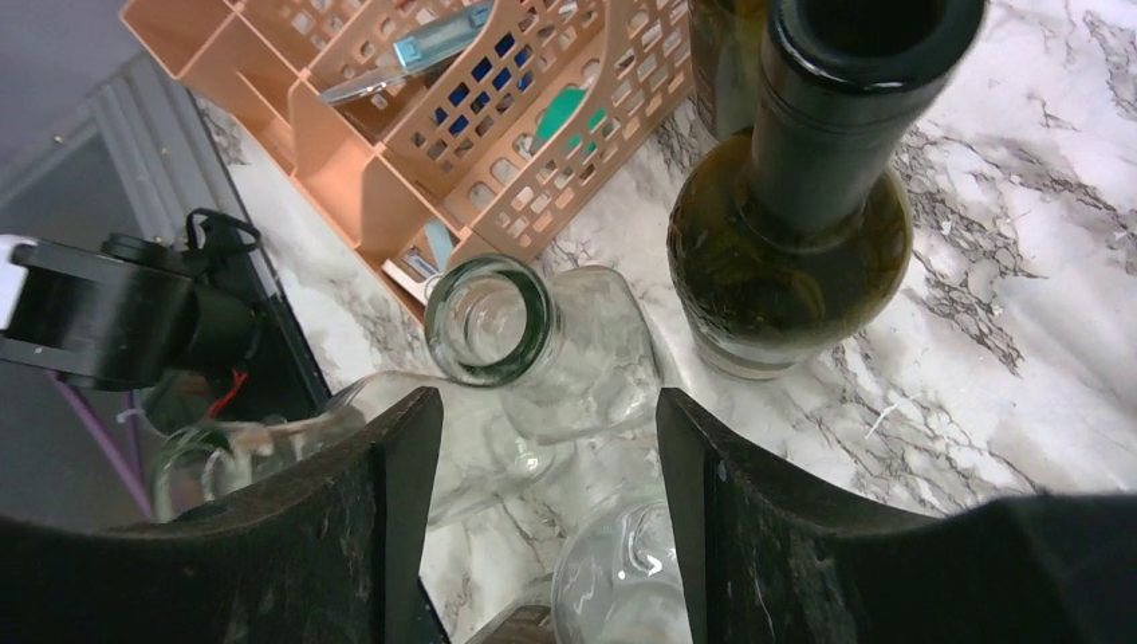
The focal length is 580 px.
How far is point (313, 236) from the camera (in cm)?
44.7
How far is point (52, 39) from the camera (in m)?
0.477
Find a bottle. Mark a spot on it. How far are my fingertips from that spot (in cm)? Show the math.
Where the fingertips would meet: pixel (551, 399), depth ~ 14.9 cm
Bottle: pixel (791, 218), depth ~ 13.4 cm
Ahead = object depth - fingertip depth = 13.4 - 14.9 = -1.5 cm
Right of the fingertips ~ 5.6 cm
Down from the fingertips ~ -4.4 cm
Total distance = sqrt(ahead**2 + right**2 + down**2) = sqrt((-1.5)**2 + 5.6**2 + (-4.4)**2) = 7.3 cm
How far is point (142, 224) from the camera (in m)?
0.490
